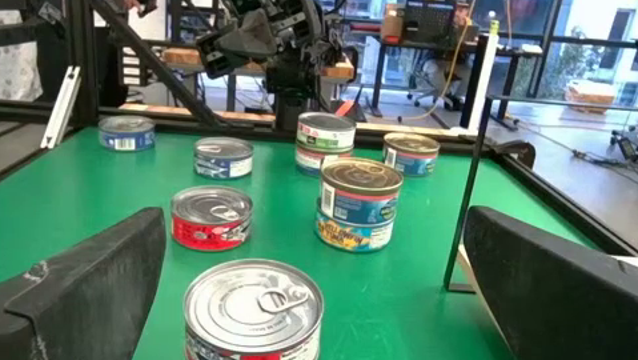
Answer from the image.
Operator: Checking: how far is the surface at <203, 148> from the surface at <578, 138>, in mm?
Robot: 3989mm
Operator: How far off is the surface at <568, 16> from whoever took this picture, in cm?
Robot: 365.3cm
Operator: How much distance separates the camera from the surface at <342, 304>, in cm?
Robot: 37.9cm
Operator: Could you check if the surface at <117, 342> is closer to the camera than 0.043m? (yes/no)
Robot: No
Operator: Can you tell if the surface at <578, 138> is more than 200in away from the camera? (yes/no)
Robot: No
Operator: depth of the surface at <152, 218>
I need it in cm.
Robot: 9.5cm
